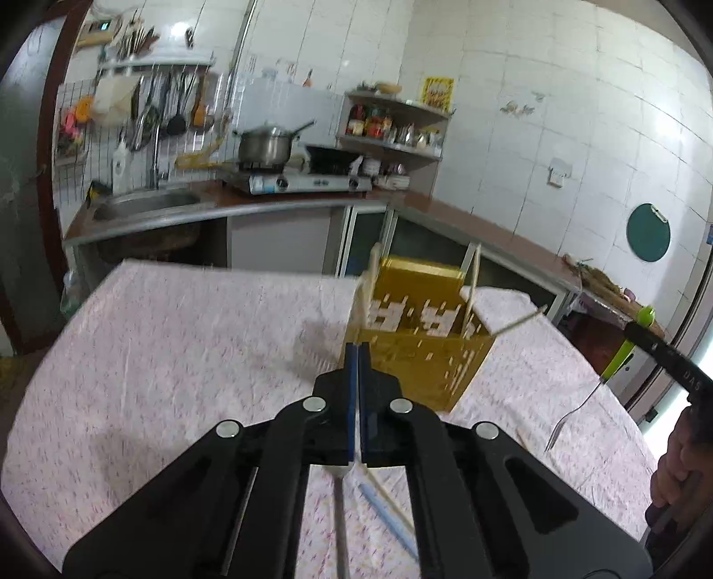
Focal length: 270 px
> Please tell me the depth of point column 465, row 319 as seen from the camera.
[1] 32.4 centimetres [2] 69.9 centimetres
[1] 32.4 centimetres
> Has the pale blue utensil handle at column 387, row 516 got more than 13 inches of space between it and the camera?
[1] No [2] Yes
[1] No
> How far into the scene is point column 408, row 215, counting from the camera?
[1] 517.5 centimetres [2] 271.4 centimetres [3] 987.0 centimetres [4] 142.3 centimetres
[4] 142.3 centimetres
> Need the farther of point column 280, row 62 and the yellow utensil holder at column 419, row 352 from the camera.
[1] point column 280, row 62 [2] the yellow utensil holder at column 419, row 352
[1] point column 280, row 62
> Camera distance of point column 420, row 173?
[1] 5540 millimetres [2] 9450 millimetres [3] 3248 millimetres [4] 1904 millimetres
[4] 1904 millimetres
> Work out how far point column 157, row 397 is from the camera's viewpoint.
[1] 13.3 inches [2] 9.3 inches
[2] 9.3 inches
